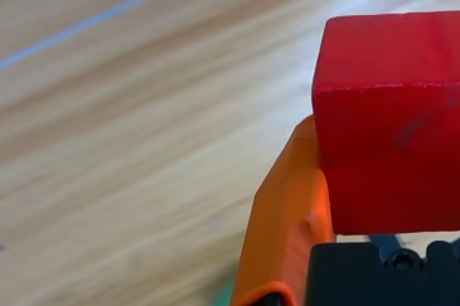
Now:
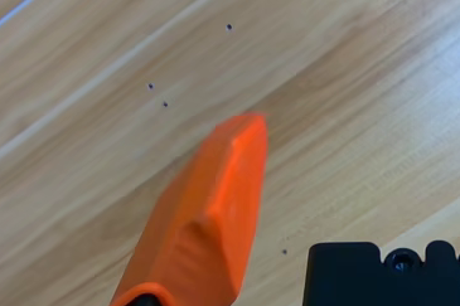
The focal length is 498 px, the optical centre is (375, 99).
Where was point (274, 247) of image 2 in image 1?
out of view
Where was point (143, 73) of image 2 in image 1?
out of view
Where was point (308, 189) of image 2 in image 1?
out of view
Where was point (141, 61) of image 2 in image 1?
out of view
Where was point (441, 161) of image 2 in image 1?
out of view
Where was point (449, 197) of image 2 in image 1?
out of view
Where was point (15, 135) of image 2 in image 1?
out of view
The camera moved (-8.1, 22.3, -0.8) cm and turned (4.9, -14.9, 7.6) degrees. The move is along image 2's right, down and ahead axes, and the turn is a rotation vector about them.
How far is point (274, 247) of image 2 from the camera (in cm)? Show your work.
In image 1: out of view, so can't triangulate
Depth ≈ 36.6 cm
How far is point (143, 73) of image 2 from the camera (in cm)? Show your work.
In image 1: out of view, so can't triangulate
Depth ≈ 33.9 cm
